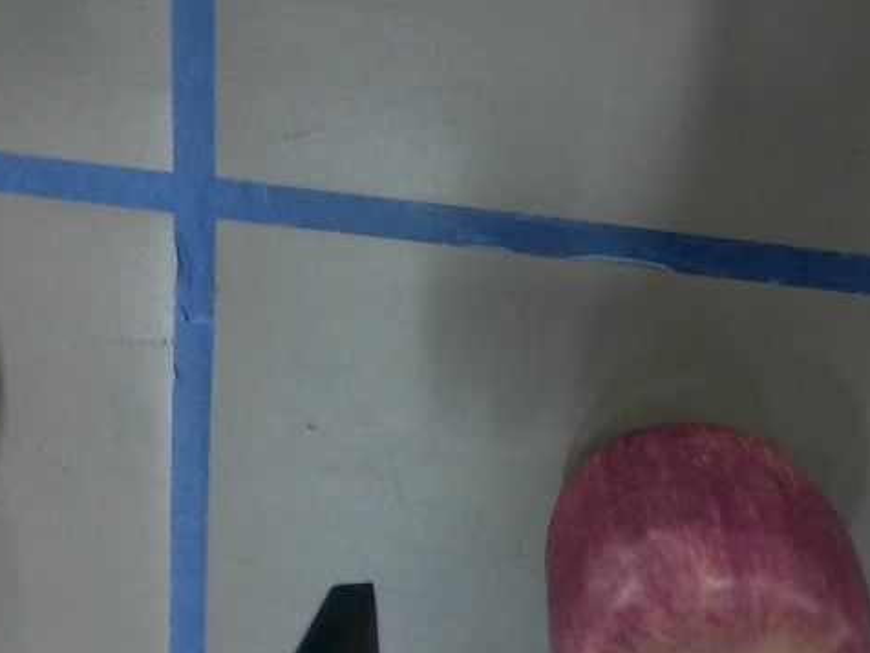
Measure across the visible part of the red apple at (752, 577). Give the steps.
Physical span ≈ 7.1 cm
Endpoints: (547, 577), (863, 577)
Span in pixels = 863 - 547 = 316 px
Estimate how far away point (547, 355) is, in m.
0.22
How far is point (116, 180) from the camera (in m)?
0.21
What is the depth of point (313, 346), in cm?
21.8
